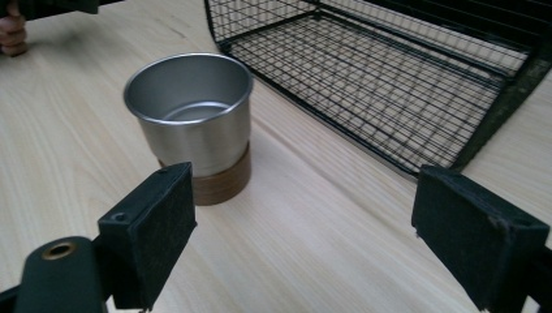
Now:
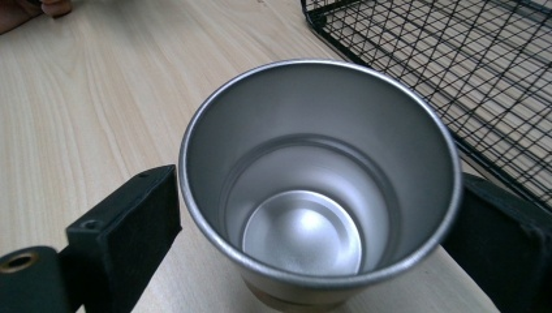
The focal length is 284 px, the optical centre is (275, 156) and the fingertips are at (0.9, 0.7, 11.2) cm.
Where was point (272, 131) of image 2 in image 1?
[179, 96]
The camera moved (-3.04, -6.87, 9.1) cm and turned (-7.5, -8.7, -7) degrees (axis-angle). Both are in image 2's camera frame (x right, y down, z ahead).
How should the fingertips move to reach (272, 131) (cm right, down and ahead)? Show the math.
Same point in image 1: (179, 96)
Lens distortion: small
Corrected for the turn = (179, 96) rotated by (7.5, 8.7, 7) degrees = (232, 50)
Disparity in y = 50 - 131 = -81 px
Pixels from centre = 50 - 156 = -106 px
Depth = (focal length * move down - pixels from centre * move ahead) / disparity = (284 * (-6.87) - (-106) * 9.1) / (-81) = (-1951.08 - (-964.6)) / (-81) = -986.48 / (-81) = 12.2 cm
Right of the camera = (x - centre x) * depth / focal length = (272 - 275) * 12.2 / 284 = -0.1 cm
Down from the camera = (y - centre y) * depth / focal length = (131 - 156) * 12.2 / 284 = -1.1 cm
Offset = (right, down, depth) - fingertips = (-0.1, -1.1, 12.2) - (0.9, 0.7, 11.2) = (-1.0, -1.8, 1.0) cm
Would closing now pinch that exact spot? maybe
